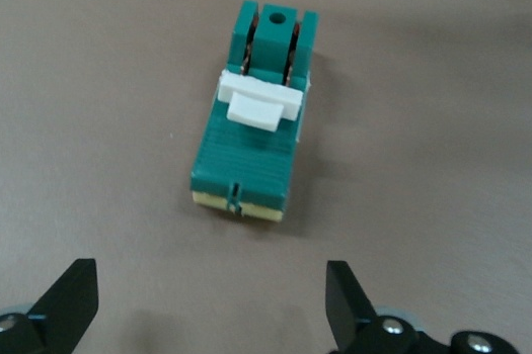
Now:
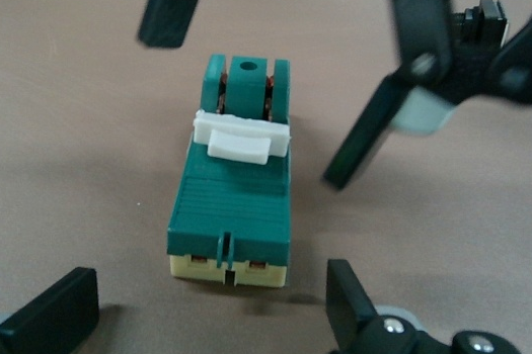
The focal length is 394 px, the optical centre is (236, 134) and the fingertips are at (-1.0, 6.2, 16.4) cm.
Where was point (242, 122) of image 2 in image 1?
[261, 86]
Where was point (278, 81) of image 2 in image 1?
[303, 38]
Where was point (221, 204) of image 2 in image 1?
[235, 157]
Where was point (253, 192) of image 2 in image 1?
[263, 149]
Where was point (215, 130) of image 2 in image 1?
[236, 93]
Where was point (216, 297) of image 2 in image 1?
[227, 222]
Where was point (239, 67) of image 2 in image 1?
[268, 19]
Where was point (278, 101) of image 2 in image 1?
[299, 59]
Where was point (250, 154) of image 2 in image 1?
[263, 122]
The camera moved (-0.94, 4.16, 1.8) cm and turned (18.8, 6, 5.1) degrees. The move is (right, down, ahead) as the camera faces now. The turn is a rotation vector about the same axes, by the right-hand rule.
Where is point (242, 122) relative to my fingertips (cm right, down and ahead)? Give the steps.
Match in image 1: (261, 86)
Lens distortion: small
Corrected for the turn = (261, 86) rotated by (-18.8, -6, -5.1) degrees = (221, 216)
Shift in y = 216 - 122 = 94 px
Pixels from centre = 216 - 134 = 82 px
Depth = (focal length · move down - pixels from centre · move ahead) / shift = (394 · 4.16 - 82 · 1.8) / 94 = (1639.04 - 147.6) / 94 = 1491.44 / 94 = 15.9 cm
Right of the camera = (x - centre x) · depth / focal length = (242 - 236) · 15.9 / 394 = 0.2 cm
Down from the camera = (y - centre y) · depth / focal length = (122 - 134) · 15.9 / 394 = -0.5 cm
Offset = (right, down, depth) - fingertips = (0.2, -0.5, 15.9) - (-1.0, 6.2, 16.4) = (1.2, -6.7, -0.5) cm
Between the fingers? no
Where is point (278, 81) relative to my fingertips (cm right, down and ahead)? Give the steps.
Match in image 1: (303, 38)
Lens distortion: small
Corrected for the turn = (303, 38) rotated by (-18.8, -6, -5.1) degrees = (257, 166)
Shift in y = 166 - 81 = 85 px
Pixels from centre = 166 - 134 = 32 px
Depth = (focal length · move down - pixels from centre · move ahead) / shift = (394 · 4.16 - 32 · 1.8) / 85 = (1639.04 - 57.6) / 85 = 1581.44 / 85 = 18.6 cm
Right of the camera = (x - centre x) · depth / focal length = (278 - 236) · 18.6 / 394 = 2.0 cm
Down from the camera = (y - centre y) · depth / focal length = (81 - 134) · 18.6 / 394 = -2.5 cm
Offset = (right, down, depth) - fingertips = (2.0, -2.5, 18.6) - (-1.0, 6.2, 16.4) = (3.0, -8.7, 2.2) cm
Between the fingers? no
